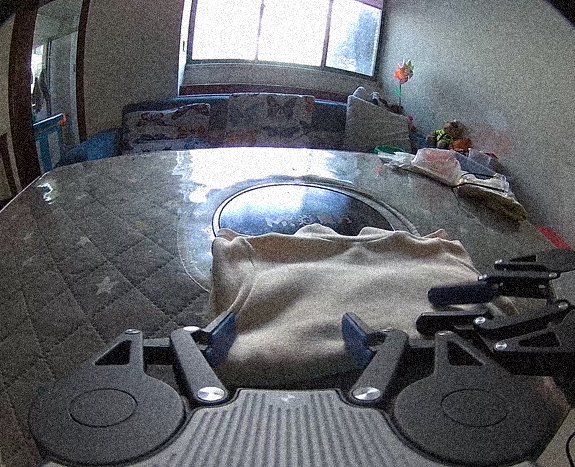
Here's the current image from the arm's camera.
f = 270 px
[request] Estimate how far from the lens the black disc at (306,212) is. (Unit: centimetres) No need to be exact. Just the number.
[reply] 35
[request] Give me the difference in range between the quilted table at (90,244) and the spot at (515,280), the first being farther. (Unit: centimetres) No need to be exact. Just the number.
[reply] 10
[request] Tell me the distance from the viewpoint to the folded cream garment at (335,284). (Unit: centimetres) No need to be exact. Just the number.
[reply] 21
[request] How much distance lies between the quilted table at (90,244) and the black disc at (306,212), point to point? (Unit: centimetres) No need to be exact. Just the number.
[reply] 28
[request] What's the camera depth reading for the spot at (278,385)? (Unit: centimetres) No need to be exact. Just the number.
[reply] 15
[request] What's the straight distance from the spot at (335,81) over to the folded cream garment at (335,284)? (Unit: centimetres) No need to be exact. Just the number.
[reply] 280
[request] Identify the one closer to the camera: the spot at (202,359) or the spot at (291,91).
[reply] spot at (202,359)
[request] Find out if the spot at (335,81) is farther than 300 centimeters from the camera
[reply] No
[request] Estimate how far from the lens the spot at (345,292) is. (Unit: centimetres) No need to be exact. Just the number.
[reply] 20
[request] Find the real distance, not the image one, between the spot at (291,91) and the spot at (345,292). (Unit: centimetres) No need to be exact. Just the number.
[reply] 235
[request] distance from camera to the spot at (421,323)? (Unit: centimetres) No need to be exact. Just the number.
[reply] 17
